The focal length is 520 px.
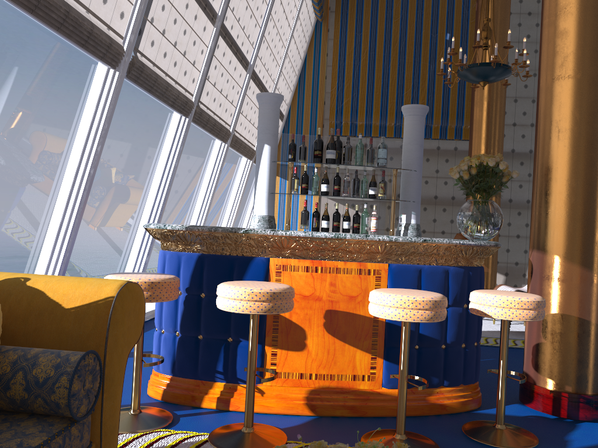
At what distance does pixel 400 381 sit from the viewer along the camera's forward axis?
261 centimetres

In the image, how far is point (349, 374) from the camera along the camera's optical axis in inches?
120

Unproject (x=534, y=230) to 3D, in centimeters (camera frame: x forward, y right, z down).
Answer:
(338, 146, 1)

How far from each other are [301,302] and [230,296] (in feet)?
2.17

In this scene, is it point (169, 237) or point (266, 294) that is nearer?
point (266, 294)

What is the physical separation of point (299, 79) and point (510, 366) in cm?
688

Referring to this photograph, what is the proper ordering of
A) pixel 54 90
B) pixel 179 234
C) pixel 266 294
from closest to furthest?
pixel 266 294
pixel 179 234
pixel 54 90

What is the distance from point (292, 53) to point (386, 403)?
7.00 m

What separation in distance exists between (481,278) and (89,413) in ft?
8.01

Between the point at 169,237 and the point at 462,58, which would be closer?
the point at 169,237

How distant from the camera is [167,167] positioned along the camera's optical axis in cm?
525

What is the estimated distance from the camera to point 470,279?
3.22 metres

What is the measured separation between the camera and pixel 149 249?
5290 millimetres

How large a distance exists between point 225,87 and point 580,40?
3964 millimetres

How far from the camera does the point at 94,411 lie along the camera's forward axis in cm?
176

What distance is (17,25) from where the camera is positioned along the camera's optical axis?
72.0 ft

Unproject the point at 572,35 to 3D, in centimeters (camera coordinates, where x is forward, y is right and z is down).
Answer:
(321, 162, -120)

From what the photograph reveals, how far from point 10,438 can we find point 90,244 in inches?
961

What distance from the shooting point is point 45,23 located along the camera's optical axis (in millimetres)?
2902

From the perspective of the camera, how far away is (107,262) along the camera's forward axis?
24756 millimetres

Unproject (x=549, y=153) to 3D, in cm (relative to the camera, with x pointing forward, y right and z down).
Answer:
(328, 152, -48)

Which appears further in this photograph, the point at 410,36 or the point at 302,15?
the point at 410,36

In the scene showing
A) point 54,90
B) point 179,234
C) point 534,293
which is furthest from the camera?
point 54,90
